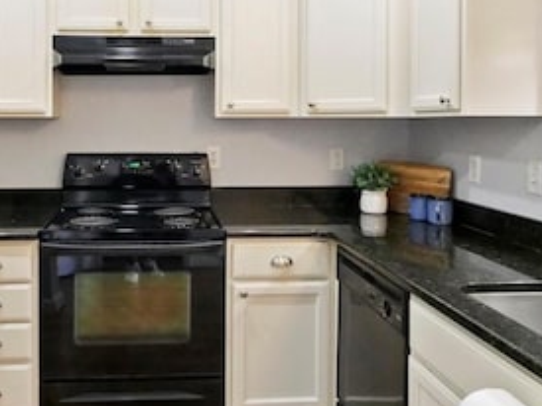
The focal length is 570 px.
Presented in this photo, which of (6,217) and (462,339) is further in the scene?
(6,217)

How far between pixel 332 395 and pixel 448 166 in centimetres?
113

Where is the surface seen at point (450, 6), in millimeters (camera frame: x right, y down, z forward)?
(633, -717, 2140)

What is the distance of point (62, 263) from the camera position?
224 cm

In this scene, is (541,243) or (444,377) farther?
(541,243)

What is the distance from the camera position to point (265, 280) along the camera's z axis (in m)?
2.46

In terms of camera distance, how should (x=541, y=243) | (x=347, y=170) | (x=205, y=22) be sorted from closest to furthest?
(x=541, y=243), (x=205, y=22), (x=347, y=170)

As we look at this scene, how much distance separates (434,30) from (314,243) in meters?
0.96

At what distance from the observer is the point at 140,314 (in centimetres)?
234

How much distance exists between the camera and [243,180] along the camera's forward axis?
3.01 metres

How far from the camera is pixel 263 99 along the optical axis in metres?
2.66

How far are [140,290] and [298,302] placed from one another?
0.66m

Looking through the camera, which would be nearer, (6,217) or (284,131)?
(6,217)

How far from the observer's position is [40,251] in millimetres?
2250

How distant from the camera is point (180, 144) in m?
2.91

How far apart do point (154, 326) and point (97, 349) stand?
25cm

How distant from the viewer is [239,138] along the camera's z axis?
2.98 metres

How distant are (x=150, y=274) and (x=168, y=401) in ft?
1.72

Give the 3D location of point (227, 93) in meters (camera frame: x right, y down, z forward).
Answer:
(-0.21, -0.51, 2.62)

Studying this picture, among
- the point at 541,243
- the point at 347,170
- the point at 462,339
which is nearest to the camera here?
the point at 462,339

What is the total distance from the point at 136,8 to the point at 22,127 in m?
0.85

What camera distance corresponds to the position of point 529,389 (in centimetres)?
125

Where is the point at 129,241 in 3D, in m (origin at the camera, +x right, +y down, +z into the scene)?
(-0.59, 0.15, 2.30)
